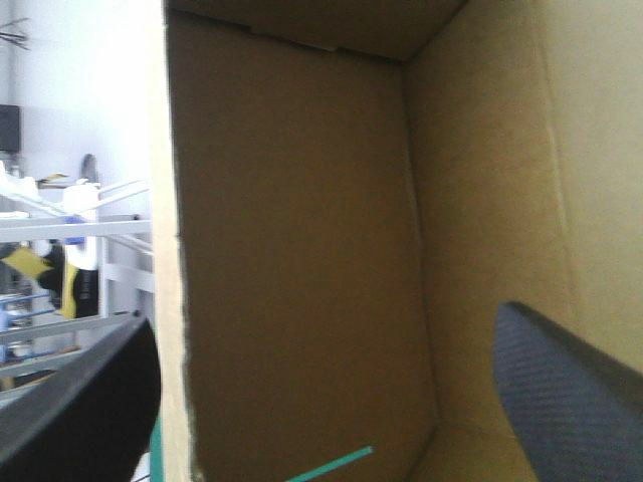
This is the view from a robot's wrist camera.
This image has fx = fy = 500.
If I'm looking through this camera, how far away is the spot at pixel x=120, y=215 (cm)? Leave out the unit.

285.2

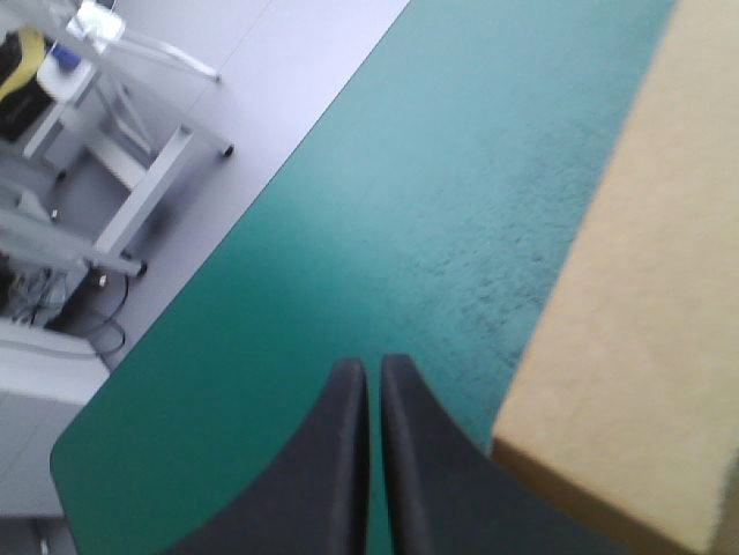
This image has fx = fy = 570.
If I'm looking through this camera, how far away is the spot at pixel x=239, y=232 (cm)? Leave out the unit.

69.9

